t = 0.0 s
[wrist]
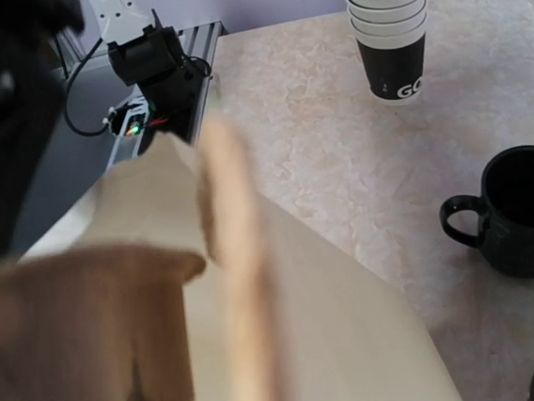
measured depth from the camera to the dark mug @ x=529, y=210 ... 16.3 inches
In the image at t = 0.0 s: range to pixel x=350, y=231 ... 18.7 inches
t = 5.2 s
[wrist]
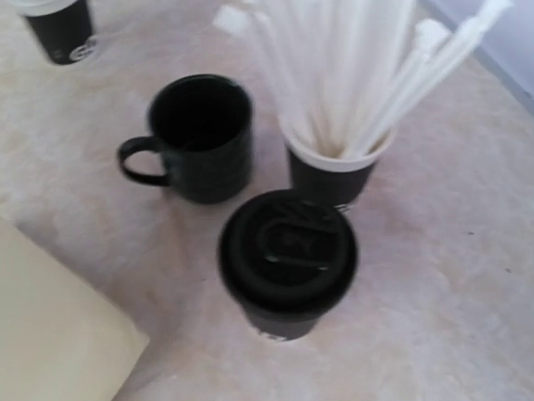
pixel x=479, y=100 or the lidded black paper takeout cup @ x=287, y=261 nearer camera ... the lidded black paper takeout cup @ x=287, y=261
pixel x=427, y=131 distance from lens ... 19.2 inches
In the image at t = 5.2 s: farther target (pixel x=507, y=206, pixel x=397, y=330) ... pixel x=507, y=206
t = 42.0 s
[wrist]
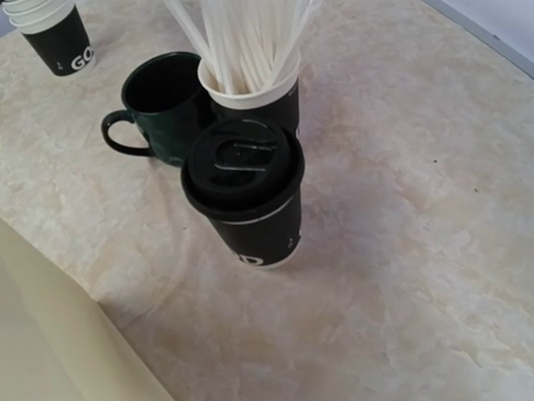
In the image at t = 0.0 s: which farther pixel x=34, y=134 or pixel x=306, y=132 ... pixel x=306, y=132
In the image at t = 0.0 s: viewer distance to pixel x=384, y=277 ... 17.1 inches
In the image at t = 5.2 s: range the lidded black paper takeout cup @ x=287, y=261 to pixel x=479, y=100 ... 13.9 inches
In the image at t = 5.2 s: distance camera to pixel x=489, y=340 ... 14.7 inches
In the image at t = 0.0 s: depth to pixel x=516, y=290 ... 15.4 inches
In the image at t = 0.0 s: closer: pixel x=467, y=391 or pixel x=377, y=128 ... pixel x=467, y=391
